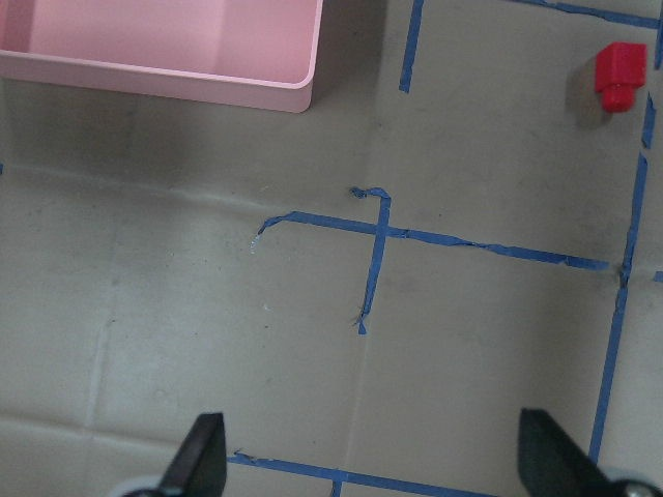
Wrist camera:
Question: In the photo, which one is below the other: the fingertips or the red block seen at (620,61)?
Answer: the fingertips

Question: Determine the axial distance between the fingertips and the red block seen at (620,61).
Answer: 29.2 cm

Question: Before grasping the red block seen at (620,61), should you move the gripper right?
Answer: yes

